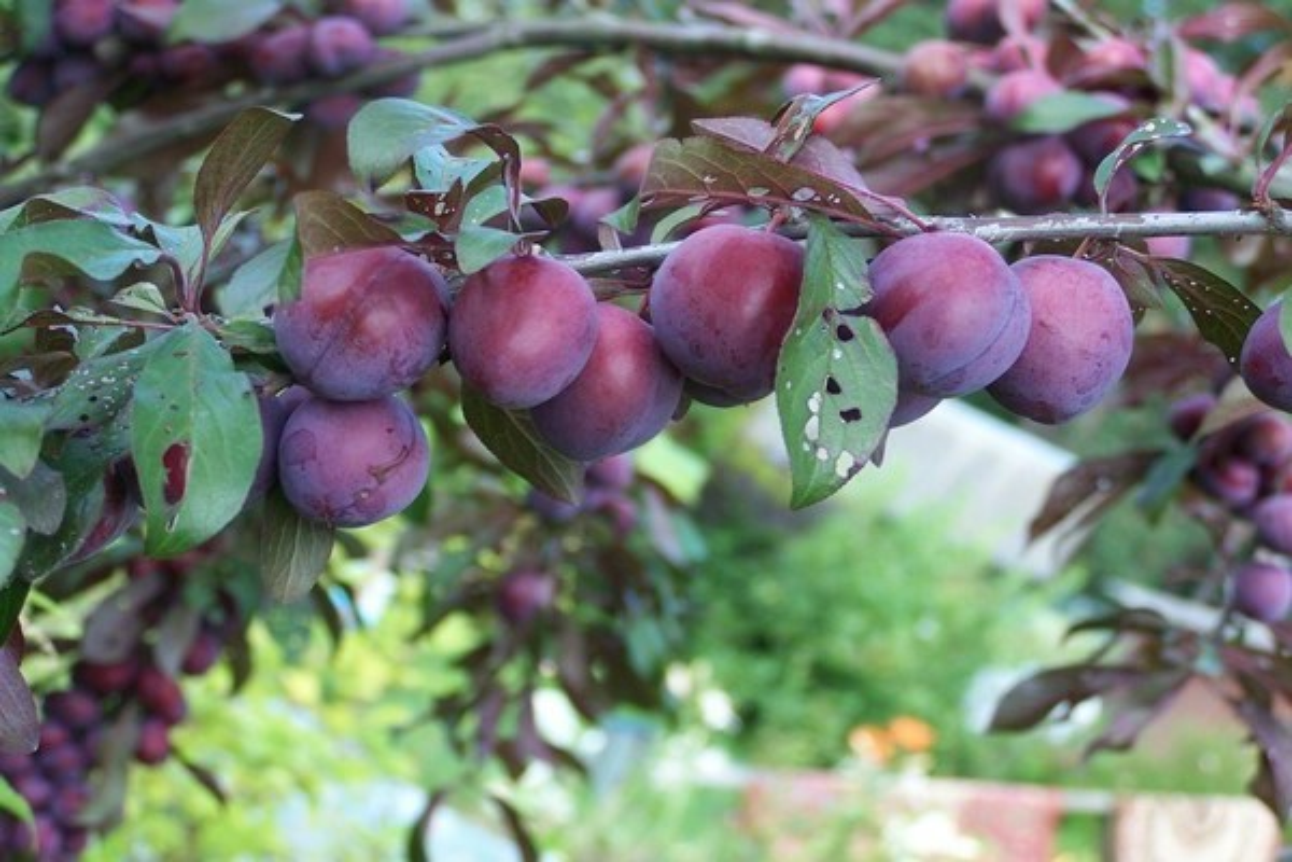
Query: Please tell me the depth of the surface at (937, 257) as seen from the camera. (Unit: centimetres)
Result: Looks like 51.0 centimetres.
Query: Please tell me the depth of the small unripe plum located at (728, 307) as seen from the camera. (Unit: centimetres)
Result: Looks like 50.6 centimetres.
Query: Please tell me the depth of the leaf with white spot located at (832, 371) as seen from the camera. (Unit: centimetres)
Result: Looks like 50.1 centimetres.
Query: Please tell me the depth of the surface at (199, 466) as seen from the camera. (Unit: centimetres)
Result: Looks like 48.9 centimetres.
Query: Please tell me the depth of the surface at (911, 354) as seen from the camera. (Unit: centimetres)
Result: Looks like 51.3 centimetres.
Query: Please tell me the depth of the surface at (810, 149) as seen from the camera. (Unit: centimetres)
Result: Looks like 55.3 centimetres.
